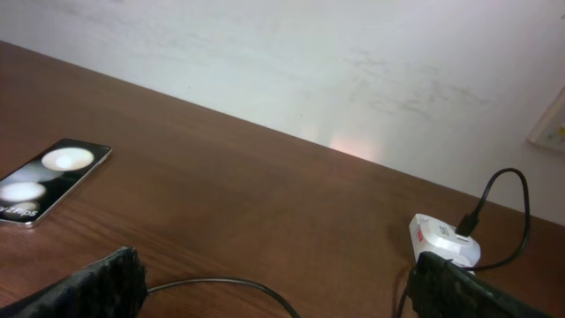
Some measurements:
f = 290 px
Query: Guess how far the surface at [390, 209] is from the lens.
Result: 47.2 cm
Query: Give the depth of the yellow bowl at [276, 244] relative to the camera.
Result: The camera can't see the yellow bowl from here.
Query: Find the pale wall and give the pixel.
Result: [310, 61]
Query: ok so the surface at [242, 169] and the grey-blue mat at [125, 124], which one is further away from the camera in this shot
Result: No grey-blue mat in view, so I can't say.
